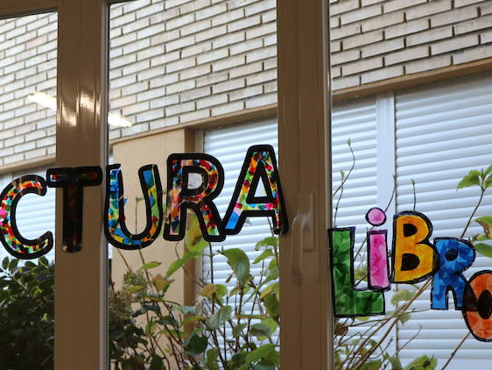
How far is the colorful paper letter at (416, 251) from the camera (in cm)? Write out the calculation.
Edges: (413, 211), (413, 283)
Actual size ≈ 19.0 cm
Apparent size = 283 - 211 = 72 px
Focal length ≈ 960 px
Depth = focal length * actual size / apparent size = 960 * 19.0 / 72 = 253.3 cm
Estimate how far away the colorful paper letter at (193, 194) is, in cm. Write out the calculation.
Edges: (205, 153), (205, 241)
Actual size ≈ 25.4 cm
Apparent size = 241 - 153 = 88 px
Depth = focal length * actual size / apparent size = 960 * 25.4 / 88 = 277.1 cm
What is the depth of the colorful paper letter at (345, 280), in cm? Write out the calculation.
Edges: (353, 227), (360, 316)
Actual size ≈ 24.1 cm
Apparent size = sqrt((360 - 353)^2 + (316 - 227)^2) = 89 px
Depth = focal length * actual size / apparent size = 960 * 24.1 / 89 = 260.0 cm
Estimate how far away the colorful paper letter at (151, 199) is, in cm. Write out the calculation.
Edges: (119, 164), (119, 249)
Actual size ≈ 25.4 cm
Apparent size = 249 - 164 = 85 px
Depth = focal length * actual size / apparent size = 960 * 25.4 / 85 = 286.9 cm
